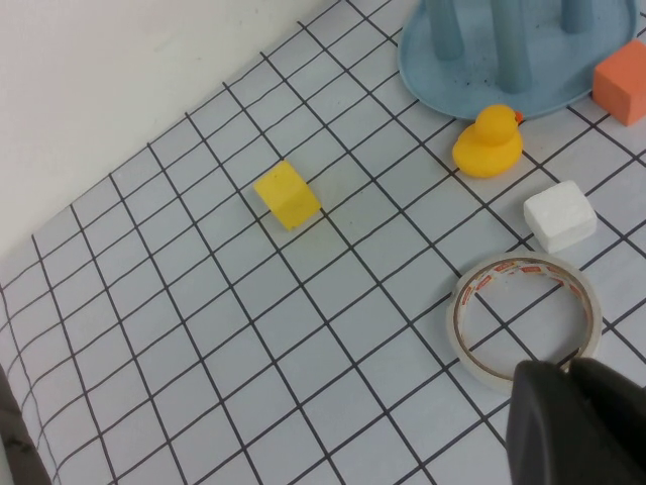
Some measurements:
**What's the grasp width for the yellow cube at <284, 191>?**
Around 4.8 cm.

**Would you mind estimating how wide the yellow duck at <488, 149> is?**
Around 5.6 cm.

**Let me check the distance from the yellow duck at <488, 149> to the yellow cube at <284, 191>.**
Around 15.7 cm.

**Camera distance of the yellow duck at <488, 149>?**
Around 44.9 cm.

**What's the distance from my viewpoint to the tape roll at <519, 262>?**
Around 40.7 cm.

